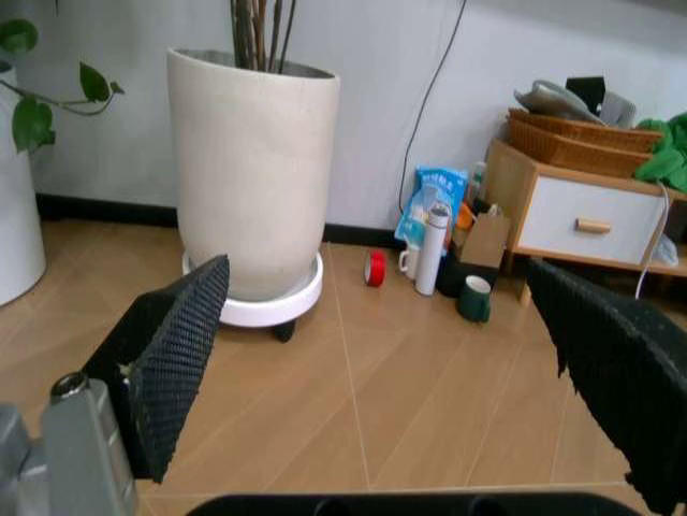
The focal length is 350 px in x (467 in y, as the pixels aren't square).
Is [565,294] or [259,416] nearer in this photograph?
[565,294]

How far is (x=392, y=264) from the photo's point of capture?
1333mm

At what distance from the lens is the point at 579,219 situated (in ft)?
3.71

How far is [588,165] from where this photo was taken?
111.2cm

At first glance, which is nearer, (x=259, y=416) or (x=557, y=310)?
(x=557, y=310)

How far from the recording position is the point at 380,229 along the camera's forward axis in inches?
55.53

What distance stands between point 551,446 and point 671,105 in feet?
4.19

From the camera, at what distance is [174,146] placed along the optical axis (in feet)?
2.63

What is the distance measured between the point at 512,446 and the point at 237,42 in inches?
37.37

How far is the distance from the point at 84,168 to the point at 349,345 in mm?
1034

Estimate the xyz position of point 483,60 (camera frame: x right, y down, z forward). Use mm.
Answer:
(516, -545, 1244)

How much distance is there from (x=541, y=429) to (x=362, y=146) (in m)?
0.88

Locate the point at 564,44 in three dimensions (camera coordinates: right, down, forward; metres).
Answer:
(0.822, -0.599, 1.260)

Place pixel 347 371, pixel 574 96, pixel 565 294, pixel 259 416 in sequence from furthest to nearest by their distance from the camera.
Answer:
1. pixel 574 96
2. pixel 347 371
3. pixel 259 416
4. pixel 565 294

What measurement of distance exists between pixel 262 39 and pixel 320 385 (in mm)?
620

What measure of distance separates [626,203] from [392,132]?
79.5 centimetres

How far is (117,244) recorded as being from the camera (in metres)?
1.15

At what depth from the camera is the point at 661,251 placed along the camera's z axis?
122.7 centimetres

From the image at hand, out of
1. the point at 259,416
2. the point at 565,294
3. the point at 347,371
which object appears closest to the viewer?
the point at 565,294

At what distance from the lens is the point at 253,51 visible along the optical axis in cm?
77.7

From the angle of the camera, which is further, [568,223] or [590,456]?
[568,223]

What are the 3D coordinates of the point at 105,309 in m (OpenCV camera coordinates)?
(-0.631, 0.095, 0.917)

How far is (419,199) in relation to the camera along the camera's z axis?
50.26 inches
